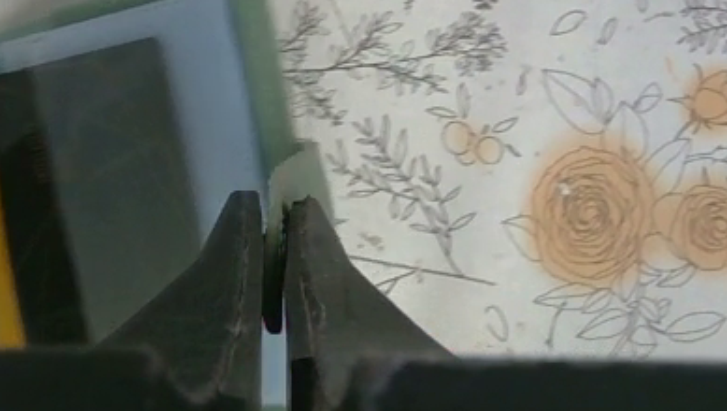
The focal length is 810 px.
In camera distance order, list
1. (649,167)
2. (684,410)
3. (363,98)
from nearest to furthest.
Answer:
1. (684,410)
2. (363,98)
3. (649,167)

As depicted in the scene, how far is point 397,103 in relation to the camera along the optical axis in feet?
0.752

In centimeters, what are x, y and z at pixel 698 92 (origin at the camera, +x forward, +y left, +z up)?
(25.8, -10.3, 3.6)

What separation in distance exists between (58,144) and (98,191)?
1.5cm

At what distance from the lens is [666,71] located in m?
0.254

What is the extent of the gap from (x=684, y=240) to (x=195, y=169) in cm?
15.8

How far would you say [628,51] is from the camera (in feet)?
0.821

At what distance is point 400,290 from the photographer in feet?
0.763

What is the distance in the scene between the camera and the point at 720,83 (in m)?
0.260

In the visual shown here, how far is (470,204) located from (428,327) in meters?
0.037

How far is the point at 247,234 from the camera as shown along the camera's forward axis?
0.391 feet

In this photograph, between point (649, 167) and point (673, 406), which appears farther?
point (649, 167)

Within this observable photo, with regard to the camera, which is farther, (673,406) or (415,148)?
(415,148)

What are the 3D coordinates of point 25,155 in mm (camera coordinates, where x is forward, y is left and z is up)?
(187, 81, 12)

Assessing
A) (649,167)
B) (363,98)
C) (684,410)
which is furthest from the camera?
(649,167)

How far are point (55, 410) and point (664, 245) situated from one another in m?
0.247

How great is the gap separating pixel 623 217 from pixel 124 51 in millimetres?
156

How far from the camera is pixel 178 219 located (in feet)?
0.592

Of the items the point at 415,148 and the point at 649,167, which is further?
the point at 649,167

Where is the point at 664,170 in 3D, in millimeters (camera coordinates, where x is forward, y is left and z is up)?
(256, -91, 11)

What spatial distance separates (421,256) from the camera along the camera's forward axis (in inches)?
9.21

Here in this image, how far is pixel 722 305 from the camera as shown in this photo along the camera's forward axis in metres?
0.264

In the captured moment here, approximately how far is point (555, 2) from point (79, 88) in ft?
0.463
